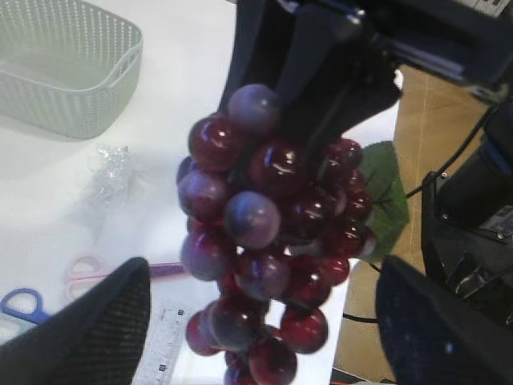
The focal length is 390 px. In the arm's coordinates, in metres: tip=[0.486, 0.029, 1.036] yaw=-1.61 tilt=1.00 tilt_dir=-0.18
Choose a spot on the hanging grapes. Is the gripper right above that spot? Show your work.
Hanging grapes: pixel (256, 225)
Spot straight below the gripper: (261, 287)
Offset right in the image ≈ -0.005 m
Offset up in the image ≈ 0.012 m
Image right, in the arm's axes = (cos(yaw), sin(yaw)) = (cos(-1.61), sin(-1.61)) = (-0.039, -0.999)
Image up, in the arm's axes = (-sin(yaw), cos(yaw)) = (0.999, -0.039)
Move = offset right * image right + offset up * image up = -0.005 * (-0.039, -0.999) + 0.012 * (0.999, -0.039) = (0.012, 0.005) m
Target = tip + move = (0.486, 0.029) + (0.012, 0.005) = (0.498, 0.034) m
Distance to move = sqrt(0.012^2 + 0.005^2) = 0.013 m
Lined up (within 0.02 m)? 0.013 < 0.02, so yes
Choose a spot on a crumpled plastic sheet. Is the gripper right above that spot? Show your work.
Crumpled plastic sheet: pixel (113, 164)
Spot straight below the gripper: (261, 287)
Offset right in the image ≈ -0.116 m
Offset up in the image ≈ 0.240 m
Image right, in the arm's axes = (cos(yaw), sin(yaw)) = (cos(-1.61), sin(-1.61)) = (-0.039, -0.999)
Image up, in the arm's axes = (-sin(yaw), cos(yaw)) = (0.999, -0.039)
Move = offset right * image right + offset up * image up = -0.116 * (-0.039, -0.999) + 0.240 * (0.999, -0.039) = (0.244, 0.107) m
Target = tip + move = (0.486, 0.029) + (0.244, 0.107) = (0.730, 0.136) m
Distance to move = sqrt(0.244^2 + 0.107^2) = 0.266 m
Lined up (within 0.02 m)? 0.266 >= 0.02, so no
